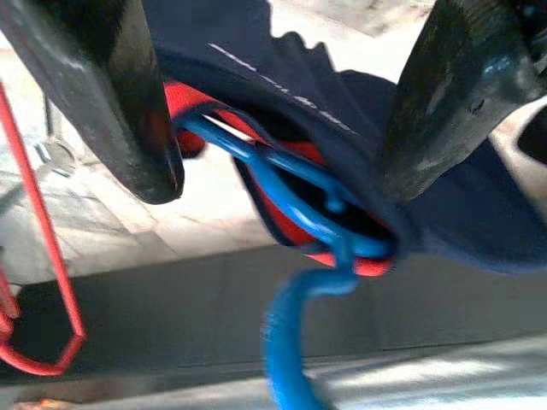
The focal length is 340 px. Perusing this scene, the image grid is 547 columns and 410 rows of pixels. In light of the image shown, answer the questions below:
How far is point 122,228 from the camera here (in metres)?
1.273

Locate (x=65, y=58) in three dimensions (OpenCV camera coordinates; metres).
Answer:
(-0.037, -0.027, 0.060)

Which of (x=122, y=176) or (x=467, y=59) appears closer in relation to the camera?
(x=467, y=59)

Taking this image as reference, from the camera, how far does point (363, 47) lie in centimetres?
79.6

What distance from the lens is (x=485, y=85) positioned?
0.201ft

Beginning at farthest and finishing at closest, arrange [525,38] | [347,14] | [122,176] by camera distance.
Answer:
[347,14] → [122,176] → [525,38]

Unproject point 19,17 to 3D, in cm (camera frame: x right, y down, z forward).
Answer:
(-4.6, -3.4, 6.1)

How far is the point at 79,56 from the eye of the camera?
60 millimetres

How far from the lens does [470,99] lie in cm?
6.3

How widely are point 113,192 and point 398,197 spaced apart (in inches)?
47.19

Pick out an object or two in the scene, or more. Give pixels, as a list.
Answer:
- blue hanger [296,214]
- dark garment [462,230]

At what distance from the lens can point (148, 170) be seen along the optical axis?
0.081 meters

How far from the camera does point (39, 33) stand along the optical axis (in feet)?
0.199

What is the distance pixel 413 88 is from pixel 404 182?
0.081 ft

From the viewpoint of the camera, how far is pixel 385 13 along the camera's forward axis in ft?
2.456

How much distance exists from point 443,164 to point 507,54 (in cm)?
2.5

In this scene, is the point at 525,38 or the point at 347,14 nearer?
the point at 525,38
